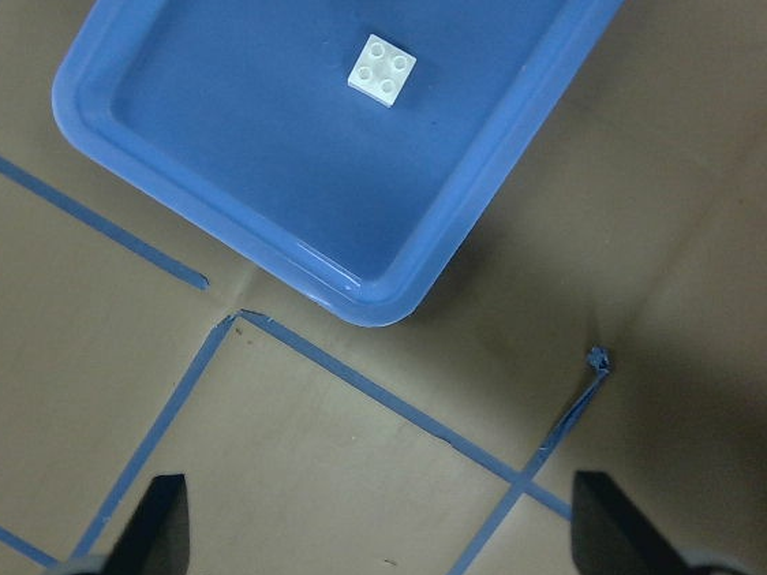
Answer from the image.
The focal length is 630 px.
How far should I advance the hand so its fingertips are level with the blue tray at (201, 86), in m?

0.273 m

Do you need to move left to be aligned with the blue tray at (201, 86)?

yes

